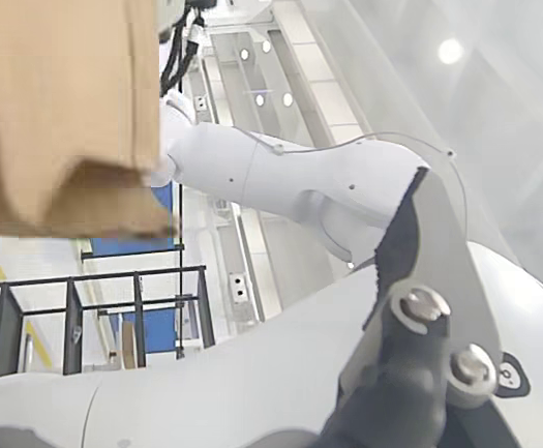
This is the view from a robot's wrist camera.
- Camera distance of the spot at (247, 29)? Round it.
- 6.5 m
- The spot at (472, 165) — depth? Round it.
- 5.3 m
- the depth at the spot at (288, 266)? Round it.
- 5.5 m
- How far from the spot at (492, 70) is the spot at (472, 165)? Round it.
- 0.9 m
